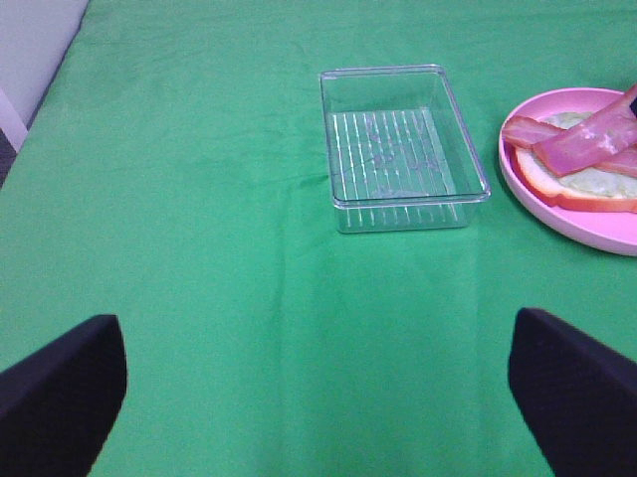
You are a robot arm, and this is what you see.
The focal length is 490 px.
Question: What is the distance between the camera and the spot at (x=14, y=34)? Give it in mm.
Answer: 546

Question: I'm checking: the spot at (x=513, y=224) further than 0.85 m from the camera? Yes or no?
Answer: no

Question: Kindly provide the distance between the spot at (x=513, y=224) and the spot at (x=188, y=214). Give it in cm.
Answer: 30.1

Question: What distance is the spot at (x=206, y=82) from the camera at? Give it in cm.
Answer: 59.8

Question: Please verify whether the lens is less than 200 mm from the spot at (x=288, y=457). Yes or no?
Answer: no

